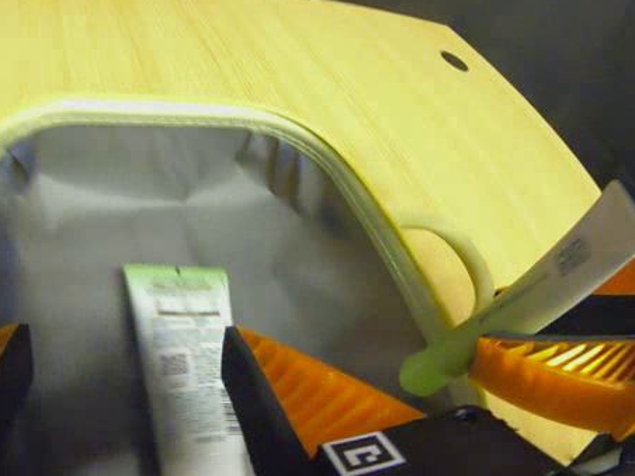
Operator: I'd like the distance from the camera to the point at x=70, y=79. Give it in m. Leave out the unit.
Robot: 0.302
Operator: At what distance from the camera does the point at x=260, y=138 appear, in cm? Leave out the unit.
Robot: 27.0
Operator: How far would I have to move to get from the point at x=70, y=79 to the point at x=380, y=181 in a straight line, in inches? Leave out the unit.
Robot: 11.3
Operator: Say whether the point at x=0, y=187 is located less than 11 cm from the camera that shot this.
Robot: no
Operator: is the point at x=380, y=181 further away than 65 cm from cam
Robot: no
